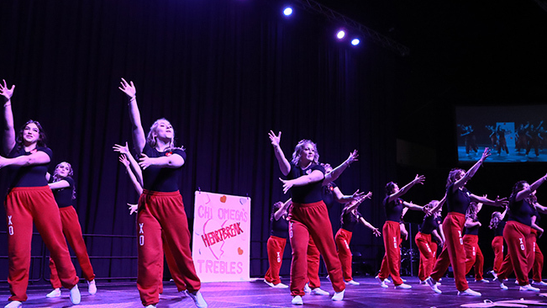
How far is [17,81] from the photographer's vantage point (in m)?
7.93

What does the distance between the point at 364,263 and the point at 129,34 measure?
27.9 ft

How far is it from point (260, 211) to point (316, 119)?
10.9 feet

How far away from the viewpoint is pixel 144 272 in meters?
3.41

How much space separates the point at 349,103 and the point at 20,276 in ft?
36.6

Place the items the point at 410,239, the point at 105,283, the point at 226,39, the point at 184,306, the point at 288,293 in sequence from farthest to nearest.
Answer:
the point at 410,239 > the point at 226,39 > the point at 105,283 > the point at 288,293 > the point at 184,306

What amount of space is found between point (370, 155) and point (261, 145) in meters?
4.20

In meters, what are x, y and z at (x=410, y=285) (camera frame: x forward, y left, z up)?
(7.89, -2.41, -2.31)

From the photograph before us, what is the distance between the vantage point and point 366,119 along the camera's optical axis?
14.1 meters

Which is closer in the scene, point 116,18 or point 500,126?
point 116,18

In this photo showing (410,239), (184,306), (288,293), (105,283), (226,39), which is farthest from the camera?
(410,239)

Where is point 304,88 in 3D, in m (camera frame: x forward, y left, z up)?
(12.62, -0.87, 1.82)

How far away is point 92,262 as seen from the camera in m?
8.31

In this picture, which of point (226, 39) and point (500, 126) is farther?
point (500, 126)

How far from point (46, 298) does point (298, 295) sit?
2.83 metres

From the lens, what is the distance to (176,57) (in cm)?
1008

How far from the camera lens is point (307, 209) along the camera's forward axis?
15.4ft

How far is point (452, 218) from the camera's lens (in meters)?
5.99

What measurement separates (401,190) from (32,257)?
6.01 m

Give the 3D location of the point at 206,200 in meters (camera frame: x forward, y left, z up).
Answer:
(8.87, 1.32, -0.92)

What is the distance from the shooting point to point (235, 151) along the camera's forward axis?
10847 millimetres

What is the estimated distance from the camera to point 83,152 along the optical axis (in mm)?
8467
